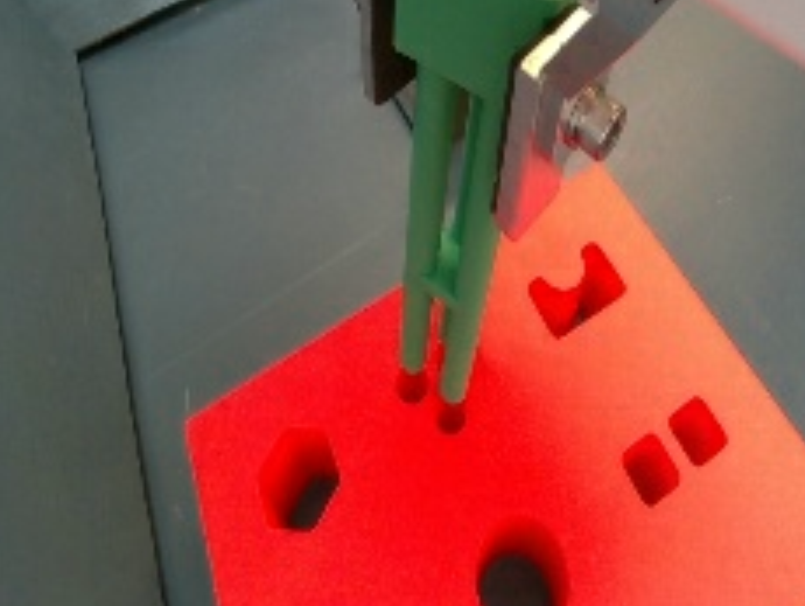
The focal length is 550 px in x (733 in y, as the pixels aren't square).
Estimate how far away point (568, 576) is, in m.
0.208
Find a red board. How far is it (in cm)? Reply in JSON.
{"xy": [614, 439], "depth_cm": 22.8}
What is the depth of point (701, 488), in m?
0.217
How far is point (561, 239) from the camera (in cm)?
27.4
